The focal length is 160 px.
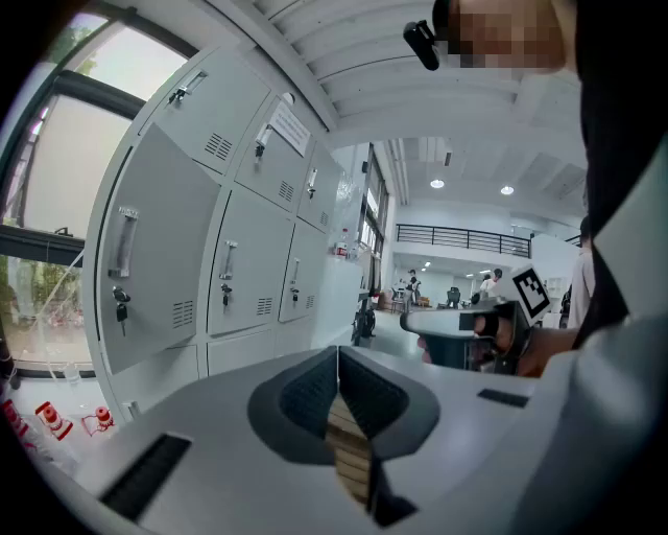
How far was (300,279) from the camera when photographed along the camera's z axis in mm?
719

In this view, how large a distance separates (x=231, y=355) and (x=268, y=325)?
181mm

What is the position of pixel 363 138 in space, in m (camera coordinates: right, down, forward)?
(0.313, -1.445, 1.448)

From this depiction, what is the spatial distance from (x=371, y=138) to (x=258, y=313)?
195.2cm

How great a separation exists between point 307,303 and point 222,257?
48.1 centimetres

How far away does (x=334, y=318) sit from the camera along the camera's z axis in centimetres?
99.1

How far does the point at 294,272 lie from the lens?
0.681 m

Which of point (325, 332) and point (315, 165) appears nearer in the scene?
point (315, 165)

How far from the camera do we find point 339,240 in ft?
3.545

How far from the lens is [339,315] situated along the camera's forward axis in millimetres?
1059

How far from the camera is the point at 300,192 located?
0.648 metres

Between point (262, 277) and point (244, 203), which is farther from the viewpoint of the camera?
point (262, 277)

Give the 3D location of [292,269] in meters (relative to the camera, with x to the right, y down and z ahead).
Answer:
(-0.184, 0.004, 0.664)

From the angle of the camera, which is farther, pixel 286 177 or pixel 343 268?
pixel 343 268

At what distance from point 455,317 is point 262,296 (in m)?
0.564

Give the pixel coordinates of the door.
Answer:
(157, 273)

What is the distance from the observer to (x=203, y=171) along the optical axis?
274 millimetres

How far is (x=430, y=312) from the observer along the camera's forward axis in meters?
0.149
